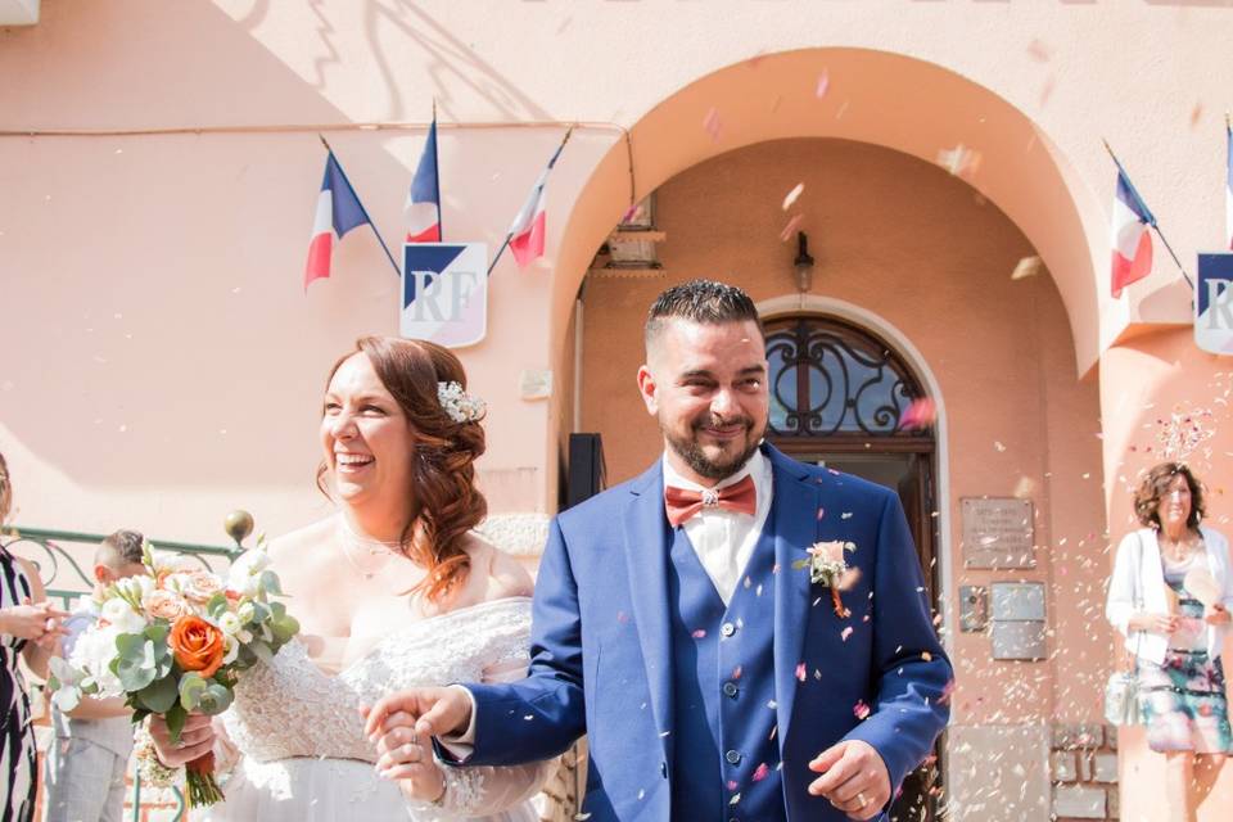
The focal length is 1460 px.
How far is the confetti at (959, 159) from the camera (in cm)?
838.3
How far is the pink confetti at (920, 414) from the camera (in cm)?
957.0
